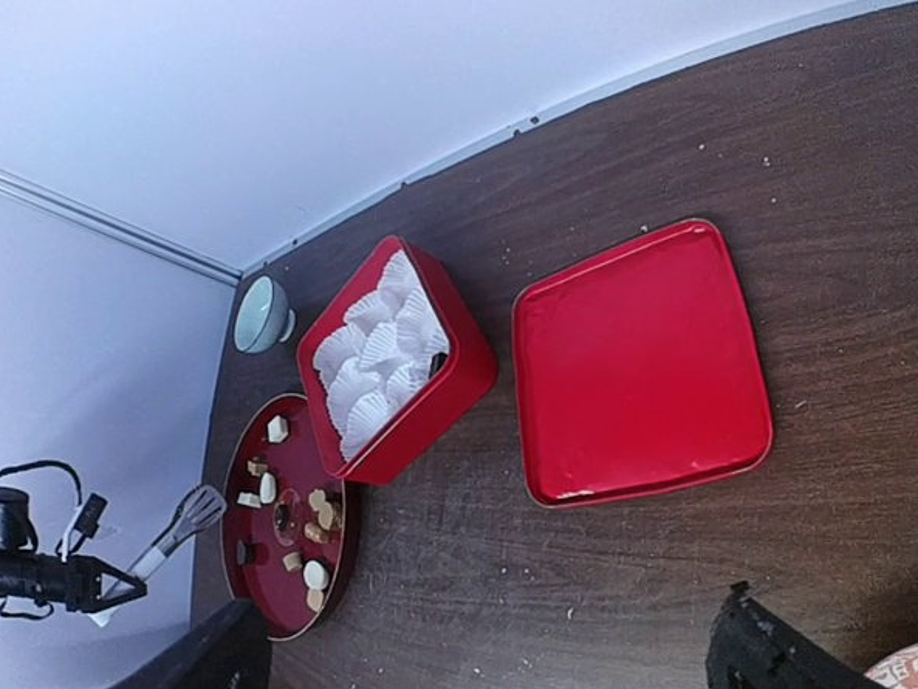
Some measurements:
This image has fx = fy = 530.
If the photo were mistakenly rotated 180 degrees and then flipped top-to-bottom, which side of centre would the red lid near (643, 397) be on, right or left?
left
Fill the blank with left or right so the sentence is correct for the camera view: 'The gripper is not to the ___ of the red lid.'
right
